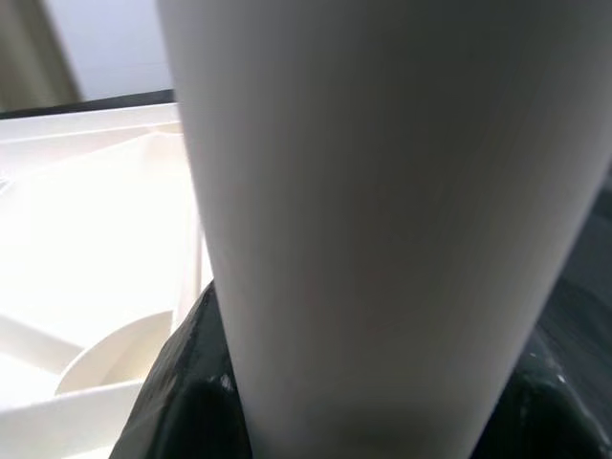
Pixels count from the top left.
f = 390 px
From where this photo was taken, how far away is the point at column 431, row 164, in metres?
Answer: 0.042 m.
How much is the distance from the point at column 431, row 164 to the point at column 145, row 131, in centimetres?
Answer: 25.4 cm.
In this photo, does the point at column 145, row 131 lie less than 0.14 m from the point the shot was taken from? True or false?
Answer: False.
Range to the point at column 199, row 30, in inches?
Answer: 1.7 in.
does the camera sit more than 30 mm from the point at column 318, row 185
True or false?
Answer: True.
